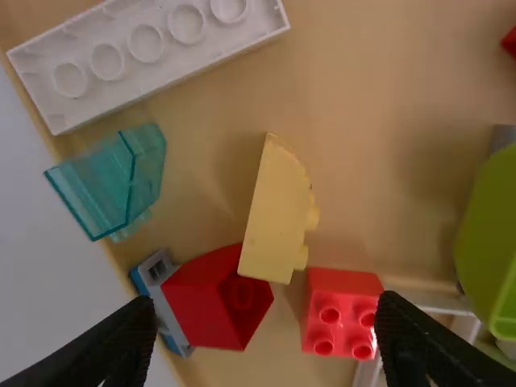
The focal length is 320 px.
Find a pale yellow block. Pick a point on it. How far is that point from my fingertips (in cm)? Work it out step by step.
Where the fingertips would meet: pixel (266, 310), depth ≈ 9.5 cm
Pale yellow block: pixel (284, 210), depth ≈ 10.7 cm
Ahead = object depth − fingertip depth = 10.7 − 9.5 = 1.2 cm
Right of the fingertips ≈ 0.6 cm
Down from the fingertips ≈ -3.0 cm
Distance = √(ahead² + right² + down²) = √(1.2² + 0.6² + (-3.0)²) = 3.3 cm
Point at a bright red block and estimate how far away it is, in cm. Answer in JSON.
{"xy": [219, 306], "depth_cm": 12.4}
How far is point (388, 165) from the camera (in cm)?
13.4
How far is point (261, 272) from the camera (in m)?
0.115
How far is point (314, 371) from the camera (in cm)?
16.9
